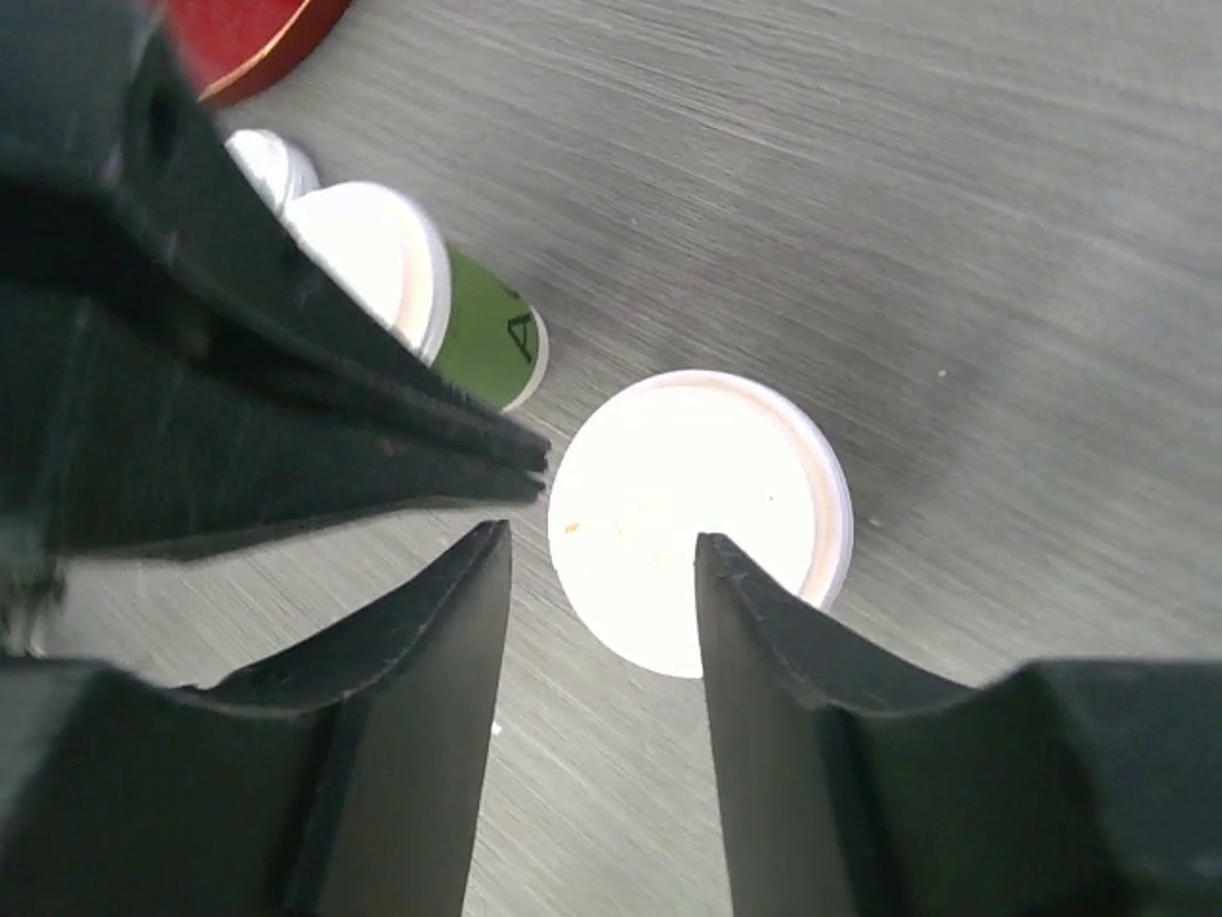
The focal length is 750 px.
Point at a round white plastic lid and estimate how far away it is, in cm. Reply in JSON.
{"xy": [697, 449], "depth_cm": 20.8}
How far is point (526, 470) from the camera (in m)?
0.161
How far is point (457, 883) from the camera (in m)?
0.107
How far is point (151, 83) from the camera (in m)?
0.070
